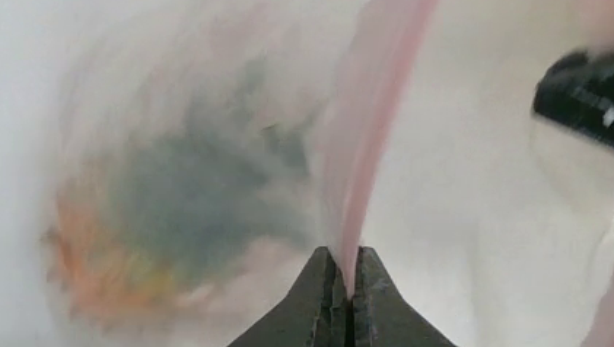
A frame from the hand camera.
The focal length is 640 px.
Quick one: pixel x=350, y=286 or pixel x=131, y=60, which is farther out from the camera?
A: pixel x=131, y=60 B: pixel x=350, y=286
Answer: A
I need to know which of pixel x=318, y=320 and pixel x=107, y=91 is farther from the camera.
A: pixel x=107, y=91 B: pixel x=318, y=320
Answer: A
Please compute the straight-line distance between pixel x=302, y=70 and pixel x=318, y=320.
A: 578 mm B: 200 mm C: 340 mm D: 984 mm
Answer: C
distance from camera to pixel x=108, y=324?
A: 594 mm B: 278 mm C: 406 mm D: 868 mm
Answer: C
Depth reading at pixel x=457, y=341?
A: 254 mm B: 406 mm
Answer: B
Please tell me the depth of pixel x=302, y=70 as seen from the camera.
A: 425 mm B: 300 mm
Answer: A
